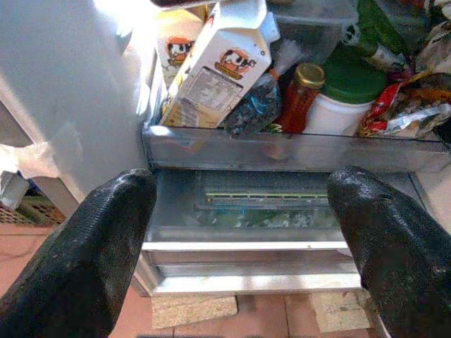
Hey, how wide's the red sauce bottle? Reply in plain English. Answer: The red sauce bottle is roughly 3.6 cm across.
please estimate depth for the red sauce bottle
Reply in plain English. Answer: Seen from the camera, the red sauce bottle lies at a depth of 35.0 cm.
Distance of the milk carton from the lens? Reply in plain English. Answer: The milk carton is at a depth of 30.2 cm.
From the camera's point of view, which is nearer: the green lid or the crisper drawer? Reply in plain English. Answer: Out of the green lid and the crisper drawer, closest to the camera is the green lid.
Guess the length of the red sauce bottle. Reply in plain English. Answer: The longest measurement of the red sauce bottle is around 9.5 cm.
